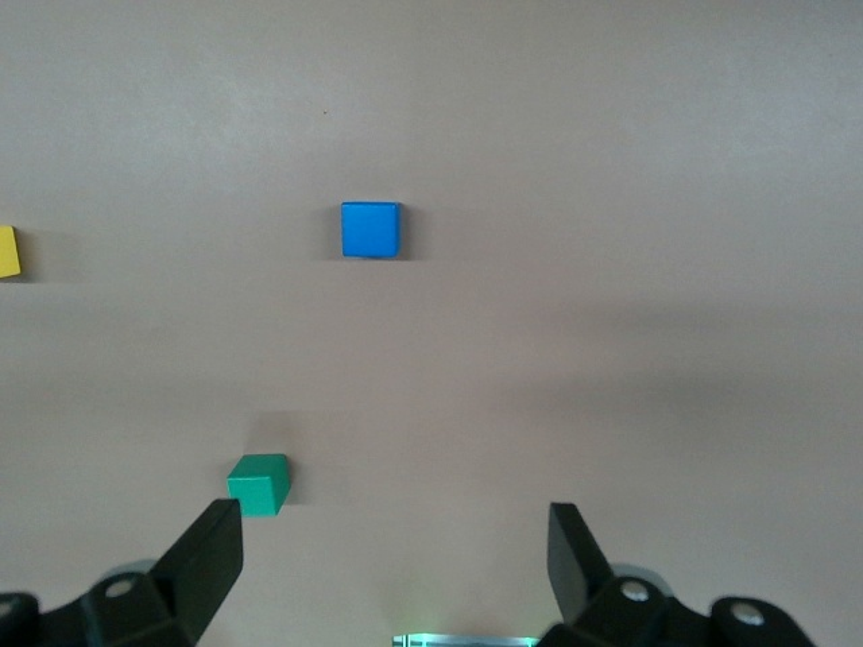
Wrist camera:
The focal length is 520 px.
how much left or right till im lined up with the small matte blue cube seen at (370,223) Left: 46 millimeters
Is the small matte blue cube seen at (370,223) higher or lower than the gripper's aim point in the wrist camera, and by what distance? Up: 116 millimeters
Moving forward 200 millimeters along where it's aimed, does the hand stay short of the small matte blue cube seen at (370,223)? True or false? True
